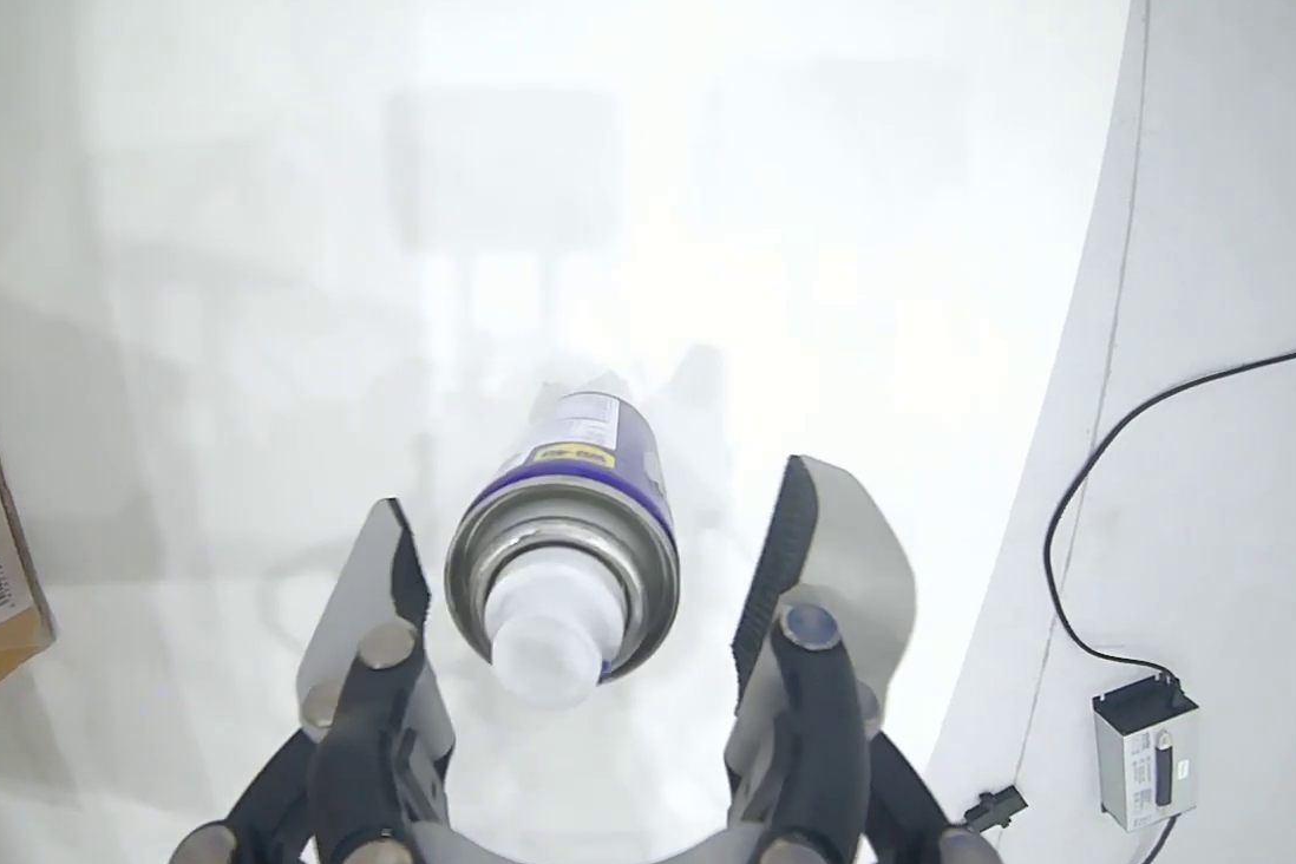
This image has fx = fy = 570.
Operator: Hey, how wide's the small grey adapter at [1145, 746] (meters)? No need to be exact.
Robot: 0.14 meters
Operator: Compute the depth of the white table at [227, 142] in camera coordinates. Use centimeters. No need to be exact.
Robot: 16 centimeters
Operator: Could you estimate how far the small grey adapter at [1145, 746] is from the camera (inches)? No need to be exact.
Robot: 31 inches
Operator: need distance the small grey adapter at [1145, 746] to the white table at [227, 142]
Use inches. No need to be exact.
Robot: 48 inches
